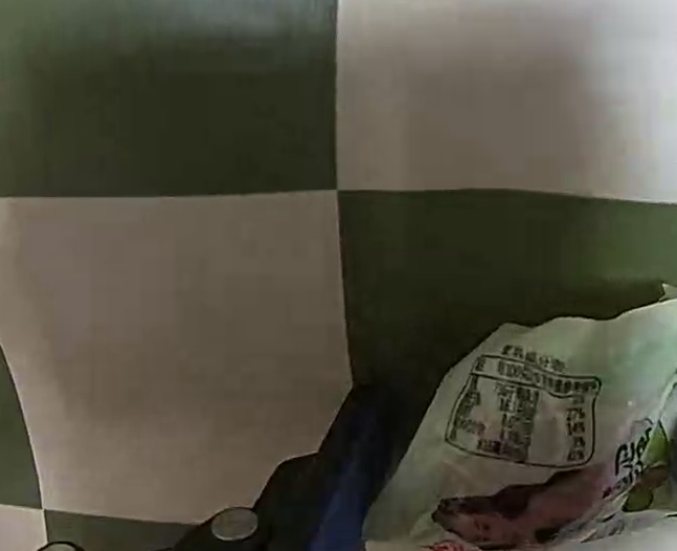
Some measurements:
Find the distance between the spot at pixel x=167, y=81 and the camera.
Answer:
10.7 cm.
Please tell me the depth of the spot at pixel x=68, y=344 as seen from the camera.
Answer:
12.4 cm.
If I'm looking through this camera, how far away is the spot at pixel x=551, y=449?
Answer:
9.7 cm.
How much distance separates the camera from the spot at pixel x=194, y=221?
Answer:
11.3 cm.
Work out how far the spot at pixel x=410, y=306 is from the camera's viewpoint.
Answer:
11.2 cm.
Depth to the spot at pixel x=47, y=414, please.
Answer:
13.1 cm.
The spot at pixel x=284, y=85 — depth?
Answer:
10.4 cm.
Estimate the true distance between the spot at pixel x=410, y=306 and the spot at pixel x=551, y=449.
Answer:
3.5 cm.
